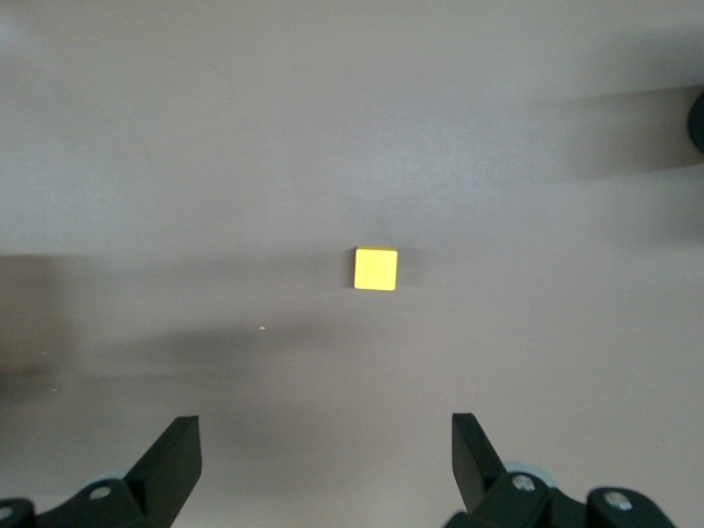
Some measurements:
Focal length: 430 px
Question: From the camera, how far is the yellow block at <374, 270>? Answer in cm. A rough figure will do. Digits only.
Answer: 52

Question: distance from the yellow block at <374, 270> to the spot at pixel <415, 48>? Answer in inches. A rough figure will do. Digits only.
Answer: 11

